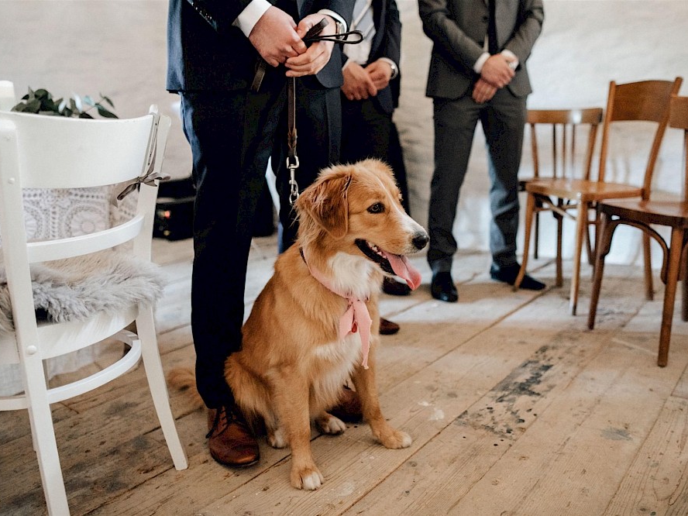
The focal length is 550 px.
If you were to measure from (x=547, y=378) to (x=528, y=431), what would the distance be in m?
0.37

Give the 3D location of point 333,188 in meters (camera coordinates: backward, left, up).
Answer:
(-1.32, 0.03, 0.17)

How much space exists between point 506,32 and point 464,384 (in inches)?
69.0

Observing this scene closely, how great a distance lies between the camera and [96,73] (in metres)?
3.79

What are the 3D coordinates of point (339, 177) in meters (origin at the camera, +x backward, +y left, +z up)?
(-1.35, 0.01, 0.20)

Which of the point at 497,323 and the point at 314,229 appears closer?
the point at 314,229

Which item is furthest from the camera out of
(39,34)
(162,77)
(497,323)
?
(162,77)

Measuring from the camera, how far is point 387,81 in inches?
93.0

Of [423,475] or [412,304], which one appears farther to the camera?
[412,304]

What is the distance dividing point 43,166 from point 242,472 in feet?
2.88

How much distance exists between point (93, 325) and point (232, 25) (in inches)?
30.1

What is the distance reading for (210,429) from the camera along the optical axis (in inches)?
60.0

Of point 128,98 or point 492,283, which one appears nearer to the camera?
point 492,283

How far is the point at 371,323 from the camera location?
4.77 feet

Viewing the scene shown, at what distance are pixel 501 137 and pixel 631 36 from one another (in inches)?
39.0

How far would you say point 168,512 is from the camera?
126 centimetres

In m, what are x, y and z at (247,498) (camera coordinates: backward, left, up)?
(-1.31, 0.23, -0.57)

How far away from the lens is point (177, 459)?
1.42m

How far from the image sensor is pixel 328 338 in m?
1.37

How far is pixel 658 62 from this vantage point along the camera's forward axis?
2.92m

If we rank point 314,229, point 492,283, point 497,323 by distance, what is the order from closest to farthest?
point 314,229, point 497,323, point 492,283

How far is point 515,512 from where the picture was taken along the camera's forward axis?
1234 millimetres

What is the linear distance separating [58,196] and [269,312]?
82 centimetres
